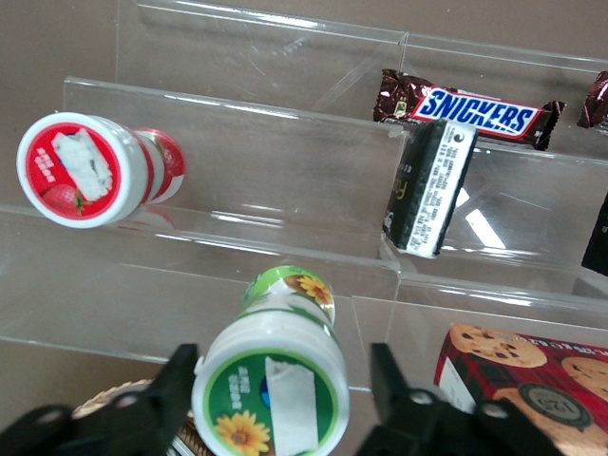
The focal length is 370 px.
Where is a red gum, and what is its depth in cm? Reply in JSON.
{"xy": [90, 171], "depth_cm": 17.2}
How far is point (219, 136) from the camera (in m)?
0.295
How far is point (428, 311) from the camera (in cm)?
20.8
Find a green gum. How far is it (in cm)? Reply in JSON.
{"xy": [273, 380], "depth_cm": 12.0}
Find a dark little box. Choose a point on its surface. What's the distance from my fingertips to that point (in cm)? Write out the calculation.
Where the fingertips would meet: pixel (285, 354), depth ≈ 15.5 cm
Dark little box: pixel (430, 186), depth ≈ 19.8 cm
Ahead = object depth - fingertip depth = 19.8 - 15.5 = 4.3 cm
Right of the fingertips ≈ 7.6 cm
Down from the fingertips ≈ -7.6 cm
Distance = √(ahead² + right² + down²) = √(4.3² + 7.6² + (-7.6)²) = 11.6 cm
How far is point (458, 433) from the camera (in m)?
0.094
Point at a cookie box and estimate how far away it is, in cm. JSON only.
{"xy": [519, 367], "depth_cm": 16.6}
